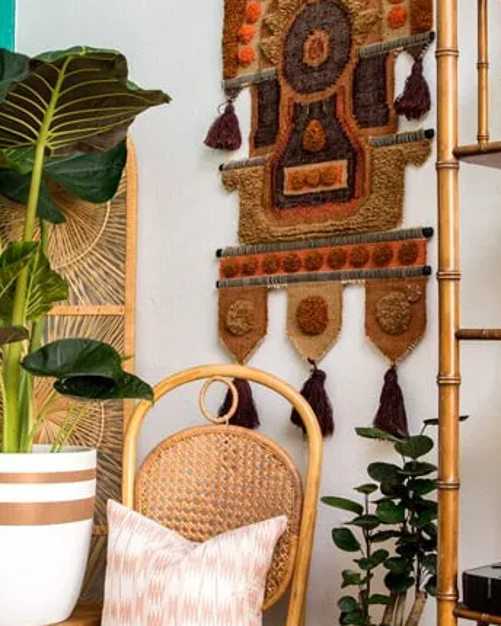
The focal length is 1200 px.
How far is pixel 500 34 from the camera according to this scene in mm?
2380

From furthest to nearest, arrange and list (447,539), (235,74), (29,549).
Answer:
(235,74)
(29,549)
(447,539)

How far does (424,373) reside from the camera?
8.20ft

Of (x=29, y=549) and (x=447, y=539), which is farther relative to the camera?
(x=29, y=549)

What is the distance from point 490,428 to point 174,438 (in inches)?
29.0

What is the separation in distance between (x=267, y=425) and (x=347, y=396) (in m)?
0.24

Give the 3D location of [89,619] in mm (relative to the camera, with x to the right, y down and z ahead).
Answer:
(-350, 668, 2582)

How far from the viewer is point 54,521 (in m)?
2.47

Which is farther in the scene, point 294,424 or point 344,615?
point 294,424

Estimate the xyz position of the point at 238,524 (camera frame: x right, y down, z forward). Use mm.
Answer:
(-27, 458, 2579)

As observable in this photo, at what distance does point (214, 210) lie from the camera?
295 centimetres

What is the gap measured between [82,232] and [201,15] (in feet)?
2.02

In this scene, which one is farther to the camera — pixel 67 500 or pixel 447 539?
pixel 67 500

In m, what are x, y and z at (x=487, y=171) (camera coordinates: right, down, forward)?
(0.47, -0.28, 2.41)

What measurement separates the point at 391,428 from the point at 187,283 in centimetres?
75

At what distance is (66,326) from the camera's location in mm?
3044

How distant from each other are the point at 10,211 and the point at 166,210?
0.40 metres

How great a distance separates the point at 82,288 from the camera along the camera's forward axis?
119 inches

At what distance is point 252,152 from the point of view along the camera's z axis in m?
2.86

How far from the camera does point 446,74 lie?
2.00 metres

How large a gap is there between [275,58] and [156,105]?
0.30 meters

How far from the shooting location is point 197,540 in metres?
2.63

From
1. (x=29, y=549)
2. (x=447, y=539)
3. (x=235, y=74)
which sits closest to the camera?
(x=447, y=539)
